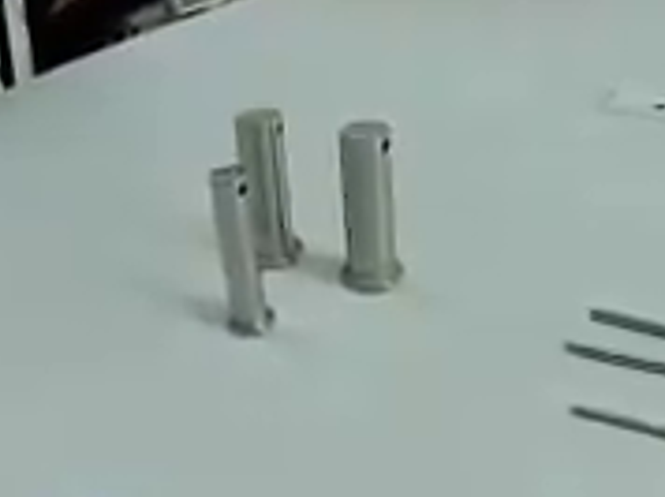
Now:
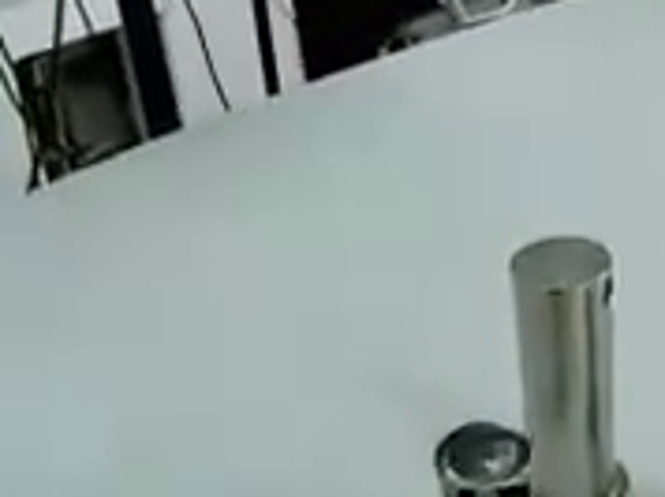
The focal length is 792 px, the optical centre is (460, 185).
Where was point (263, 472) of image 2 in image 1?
[103, 265]
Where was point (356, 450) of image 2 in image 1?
[154, 249]
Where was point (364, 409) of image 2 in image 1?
[154, 232]
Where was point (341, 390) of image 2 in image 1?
[139, 226]
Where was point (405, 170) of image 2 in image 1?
[156, 113]
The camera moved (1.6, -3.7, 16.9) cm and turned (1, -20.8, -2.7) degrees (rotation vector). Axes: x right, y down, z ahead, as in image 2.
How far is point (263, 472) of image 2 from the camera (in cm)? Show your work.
Match in image 1: (103, 265)
Lens distortion: too large to triangulate
Estimated depth ~ 18.8 cm
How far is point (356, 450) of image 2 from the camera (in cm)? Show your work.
Match in image 1: (154, 249)
Lens distortion: too large to triangulate
Estimated depth ~ 19.4 cm
